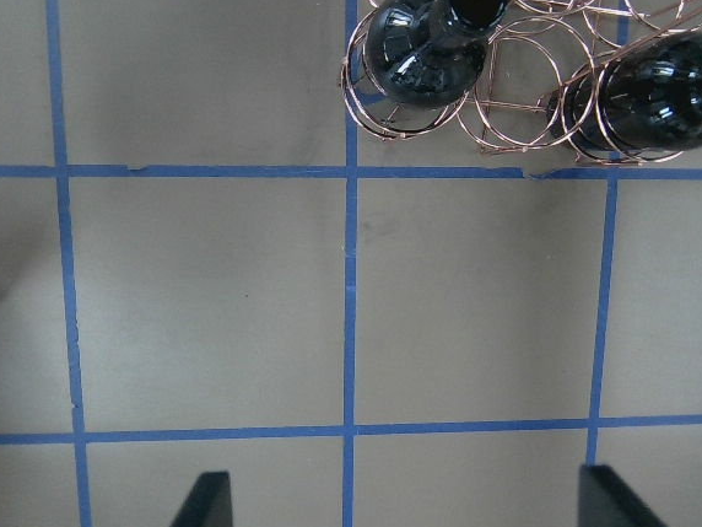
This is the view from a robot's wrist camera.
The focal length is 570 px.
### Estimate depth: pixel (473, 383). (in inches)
20.8 in

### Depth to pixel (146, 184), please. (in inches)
19.1 in

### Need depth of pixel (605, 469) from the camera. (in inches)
5.5 in

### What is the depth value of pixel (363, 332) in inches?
20.3 in

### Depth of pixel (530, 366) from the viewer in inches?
20.8 in

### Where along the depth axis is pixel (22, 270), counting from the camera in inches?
19.3 in

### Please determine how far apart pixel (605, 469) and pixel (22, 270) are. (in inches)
19.4 in

